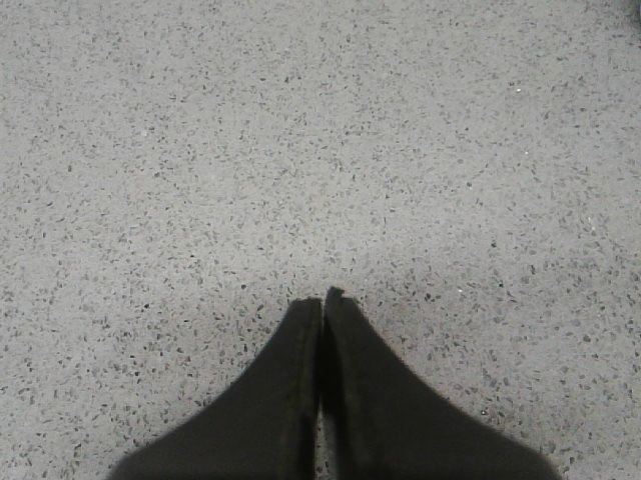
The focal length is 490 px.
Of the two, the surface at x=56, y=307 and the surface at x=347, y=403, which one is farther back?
The surface at x=56, y=307
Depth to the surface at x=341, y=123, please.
0.265 meters
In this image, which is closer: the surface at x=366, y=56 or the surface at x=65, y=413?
The surface at x=65, y=413
